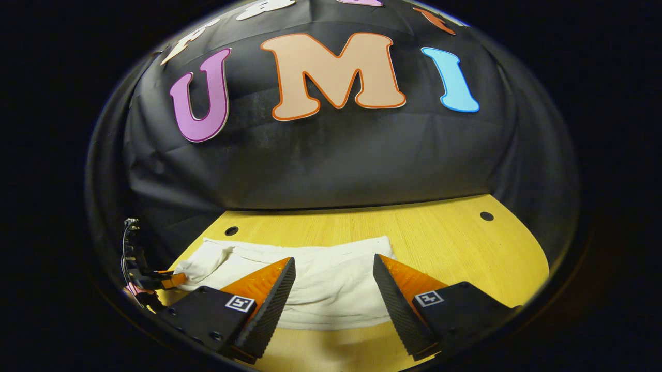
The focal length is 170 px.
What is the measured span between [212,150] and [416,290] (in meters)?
0.568

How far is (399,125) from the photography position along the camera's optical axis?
1.230ft

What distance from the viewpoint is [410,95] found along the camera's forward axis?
1.094 feet

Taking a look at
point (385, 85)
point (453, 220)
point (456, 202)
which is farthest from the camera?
point (456, 202)

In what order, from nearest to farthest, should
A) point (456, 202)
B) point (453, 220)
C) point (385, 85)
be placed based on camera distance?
point (385, 85), point (453, 220), point (456, 202)

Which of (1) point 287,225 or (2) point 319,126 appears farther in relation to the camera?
(1) point 287,225

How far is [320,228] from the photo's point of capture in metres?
0.463

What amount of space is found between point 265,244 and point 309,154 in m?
0.305

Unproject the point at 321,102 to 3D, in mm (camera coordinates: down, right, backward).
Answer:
(-244, -23, -348)

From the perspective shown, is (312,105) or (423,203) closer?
(312,105)

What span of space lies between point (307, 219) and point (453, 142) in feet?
1.736

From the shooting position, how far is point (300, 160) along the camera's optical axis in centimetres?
43.3

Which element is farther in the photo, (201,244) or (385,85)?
(201,244)

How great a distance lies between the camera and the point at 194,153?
39.2 centimetres

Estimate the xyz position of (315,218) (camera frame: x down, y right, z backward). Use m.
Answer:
(0.101, -0.050, -0.512)

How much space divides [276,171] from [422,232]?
445 mm

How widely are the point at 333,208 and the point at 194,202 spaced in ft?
1.863

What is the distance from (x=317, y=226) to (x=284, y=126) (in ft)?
1.077

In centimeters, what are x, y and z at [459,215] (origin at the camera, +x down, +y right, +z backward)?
(8.9, 40.1, -39.8)

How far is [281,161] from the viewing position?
435mm

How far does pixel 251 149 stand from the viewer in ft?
1.340

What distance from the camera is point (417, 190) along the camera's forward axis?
0.459m

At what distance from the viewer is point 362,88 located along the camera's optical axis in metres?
0.330
